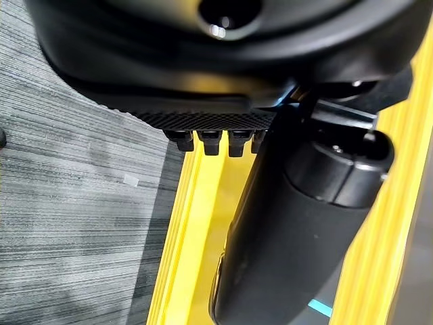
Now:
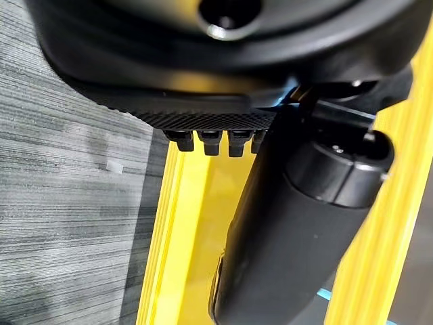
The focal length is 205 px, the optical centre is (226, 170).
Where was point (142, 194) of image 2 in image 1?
[154, 206]
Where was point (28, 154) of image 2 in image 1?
[55, 167]
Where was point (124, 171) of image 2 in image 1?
[139, 185]
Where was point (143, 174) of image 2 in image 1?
[155, 187]
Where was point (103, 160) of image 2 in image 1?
[121, 174]
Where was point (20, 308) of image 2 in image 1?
[34, 314]
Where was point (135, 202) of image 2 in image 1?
[147, 213]
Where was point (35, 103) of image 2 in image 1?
[65, 122]
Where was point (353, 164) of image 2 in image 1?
on the gripper
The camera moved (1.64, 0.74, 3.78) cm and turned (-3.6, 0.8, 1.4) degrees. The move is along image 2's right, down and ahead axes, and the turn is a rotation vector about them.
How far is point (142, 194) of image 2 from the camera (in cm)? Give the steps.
Same point in image 1: (154, 206)
Lens distortion: small
Corrected for the turn = (154, 206) rotated by (3.6, -0.8, -1.4) degrees = (152, 195)
Parallax in x = 152 - 142 = 10 px
Pixels from centre = 152 - 226 = -74 px
Depth = (focal length * move right - pixels from centre * move ahead) / parallax = (205 * 1.64 - (-74) * 3.78) / 10 = (336.2 - (-279.72)) / 10 = 615.92 / 10 = 61.6 cm
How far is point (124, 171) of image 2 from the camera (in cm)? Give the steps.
Same point in image 1: (139, 185)
Lens distortion: small
Corrected for the turn = (139, 185) rotated by (3.6, -0.8, -1.4) degrees = (136, 174)
Parallax in x = 136 - 124 = 12 px
Pixels from centre = 136 - 226 = -90 px
Depth = (focal length * move right - pixels from centre * move ahead) / parallax = (205 * 1.64 - (-90) * 3.78) / 12 = (336.2 - (-340.2)) / 12 = 676.4 / 12 = 56.4 cm
